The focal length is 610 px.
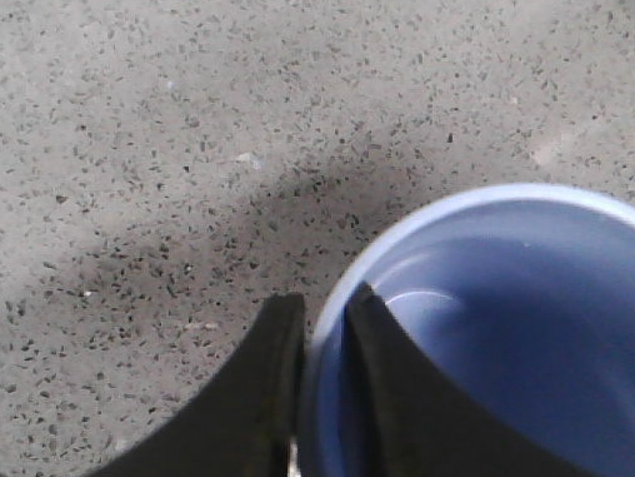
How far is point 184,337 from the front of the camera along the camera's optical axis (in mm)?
201

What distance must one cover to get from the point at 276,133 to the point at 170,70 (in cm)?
4.3

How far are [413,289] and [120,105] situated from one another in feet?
0.380

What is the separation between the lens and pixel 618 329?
0.473 feet

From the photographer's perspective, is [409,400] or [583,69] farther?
[583,69]

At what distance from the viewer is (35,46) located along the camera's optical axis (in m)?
0.207

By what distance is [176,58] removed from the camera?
212 mm

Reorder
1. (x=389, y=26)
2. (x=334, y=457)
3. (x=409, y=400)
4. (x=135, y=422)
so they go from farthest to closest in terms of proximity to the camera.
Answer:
(x=389, y=26)
(x=135, y=422)
(x=334, y=457)
(x=409, y=400)

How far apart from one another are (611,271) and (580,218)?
18 mm

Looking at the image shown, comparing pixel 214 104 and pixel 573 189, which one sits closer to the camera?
pixel 573 189

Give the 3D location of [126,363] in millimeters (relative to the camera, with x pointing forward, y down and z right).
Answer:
(198, 39, -60)

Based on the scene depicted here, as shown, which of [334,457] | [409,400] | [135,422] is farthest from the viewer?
[135,422]

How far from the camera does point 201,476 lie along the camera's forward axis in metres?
0.065

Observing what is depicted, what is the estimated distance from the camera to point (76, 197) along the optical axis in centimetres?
20.3

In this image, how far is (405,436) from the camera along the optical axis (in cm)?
7.3

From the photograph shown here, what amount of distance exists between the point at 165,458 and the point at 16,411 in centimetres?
14.9

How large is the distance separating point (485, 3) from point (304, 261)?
120 mm

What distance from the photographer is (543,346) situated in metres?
0.166

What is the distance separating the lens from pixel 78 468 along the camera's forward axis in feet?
0.634

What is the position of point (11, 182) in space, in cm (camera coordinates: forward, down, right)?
(20.1, -1.8, -9.9)

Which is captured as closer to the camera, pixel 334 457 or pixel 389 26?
pixel 334 457

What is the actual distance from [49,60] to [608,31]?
0.205m

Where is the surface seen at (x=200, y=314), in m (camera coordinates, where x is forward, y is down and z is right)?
(0.202, 0.025, -0.038)
